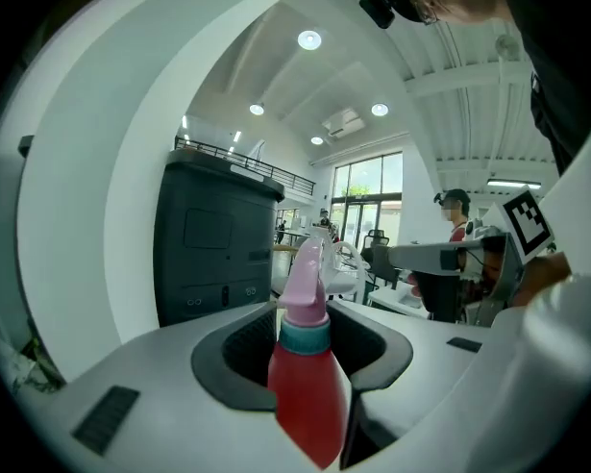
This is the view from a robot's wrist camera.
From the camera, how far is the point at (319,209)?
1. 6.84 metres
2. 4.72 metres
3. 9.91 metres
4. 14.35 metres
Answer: 1
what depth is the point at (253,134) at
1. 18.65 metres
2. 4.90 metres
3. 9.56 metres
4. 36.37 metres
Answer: 2
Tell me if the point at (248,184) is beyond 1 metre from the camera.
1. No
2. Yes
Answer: 1
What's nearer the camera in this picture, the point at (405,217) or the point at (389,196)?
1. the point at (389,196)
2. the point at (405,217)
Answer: 2
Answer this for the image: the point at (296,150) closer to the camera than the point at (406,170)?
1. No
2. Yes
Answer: 1
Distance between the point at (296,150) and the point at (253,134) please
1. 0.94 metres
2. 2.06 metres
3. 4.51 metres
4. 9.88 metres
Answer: 2
